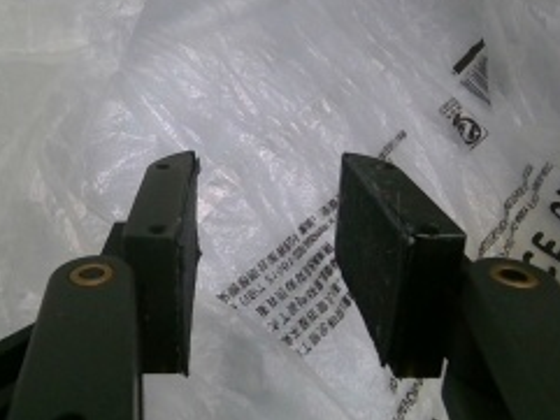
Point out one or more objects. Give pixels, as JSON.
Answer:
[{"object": "large clear plastic bag", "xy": [284, 59]}]

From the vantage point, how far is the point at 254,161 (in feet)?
0.539

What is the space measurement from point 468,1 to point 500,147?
0.086m

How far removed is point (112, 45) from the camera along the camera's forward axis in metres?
0.155

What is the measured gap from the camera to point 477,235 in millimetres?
199

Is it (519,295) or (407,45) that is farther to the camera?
(407,45)

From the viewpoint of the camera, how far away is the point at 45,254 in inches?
4.86

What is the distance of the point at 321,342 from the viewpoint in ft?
0.492

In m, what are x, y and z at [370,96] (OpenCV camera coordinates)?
(0.035, -0.045, 0.202)

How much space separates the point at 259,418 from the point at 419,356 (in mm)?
60

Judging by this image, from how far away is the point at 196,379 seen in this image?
125mm

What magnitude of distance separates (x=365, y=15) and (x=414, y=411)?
15.8cm

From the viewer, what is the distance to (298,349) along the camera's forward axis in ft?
0.477

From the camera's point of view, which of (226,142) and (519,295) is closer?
(519,295)

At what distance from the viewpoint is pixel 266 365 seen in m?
0.133

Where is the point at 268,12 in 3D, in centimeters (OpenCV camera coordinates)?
(-0.5, -7.7, 19.4)

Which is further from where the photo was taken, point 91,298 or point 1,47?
point 1,47

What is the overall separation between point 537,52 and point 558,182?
0.252 ft
